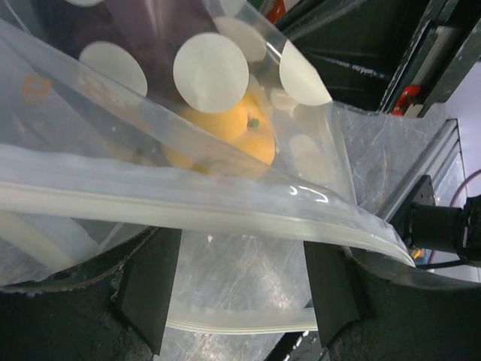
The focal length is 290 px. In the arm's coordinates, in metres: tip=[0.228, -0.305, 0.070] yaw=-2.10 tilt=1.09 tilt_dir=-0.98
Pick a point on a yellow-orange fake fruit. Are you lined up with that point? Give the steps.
Yellow-orange fake fruit: pixel (243, 127)
Going straight down, the gripper lands at: (183, 212)
Gap right in the image ~ -0.006 m (measured in the arm's xy plane; from this camera angle, the point appears right of the landing spot)
Gap up in the image ~ 0.044 m
Image right, in the arm's axes = (cos(yaw), sin(yaw)) = (cos(-2.10), sin(-2.10)) = (-0.505, -0.863)
Image up, in the arm's axes = (-sin(yaw), cos(yaw)) = (0.863, -0.505)
Move = gap right * image right + gap up * image up = -0.006 * (-0.505, -0.863) + 0.044 * (0.863, -0.505) = (0.041, -0.017) m
New position = tip + move = (0.228, -0.305) + (0.041, -0.017) = (0.269, -0.322) m
Distance to move = sqrt(0.041**2 + (-0.017)**2) = 0.044 m
Lined up (within 0.02 m)? 0.044 >= 0.02, so no
